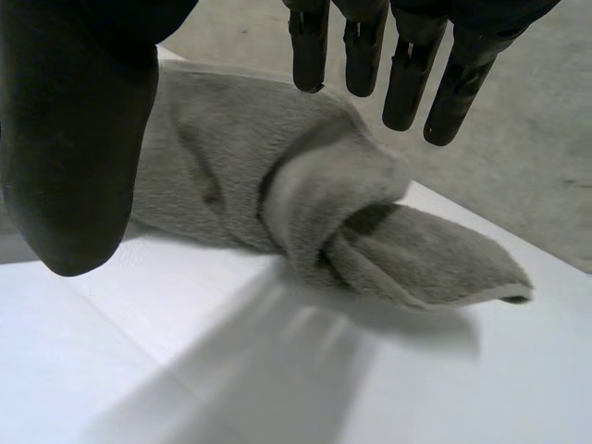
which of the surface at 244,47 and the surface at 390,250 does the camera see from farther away the surface at 244,47
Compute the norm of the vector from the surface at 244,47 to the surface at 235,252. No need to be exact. 57 cm
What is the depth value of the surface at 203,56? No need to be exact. 77 cm
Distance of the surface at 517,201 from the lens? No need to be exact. 57 cm
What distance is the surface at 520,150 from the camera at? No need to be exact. 55 cm
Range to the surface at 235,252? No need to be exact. 29 cm
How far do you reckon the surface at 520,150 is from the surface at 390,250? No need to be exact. 42 cm
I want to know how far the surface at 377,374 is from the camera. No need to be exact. 24 cm
